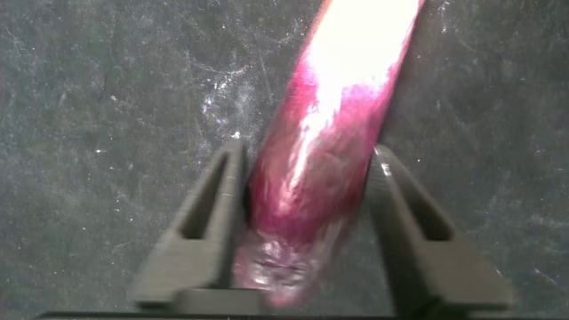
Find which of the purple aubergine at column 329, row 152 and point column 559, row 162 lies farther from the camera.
Point column 559, row 162.
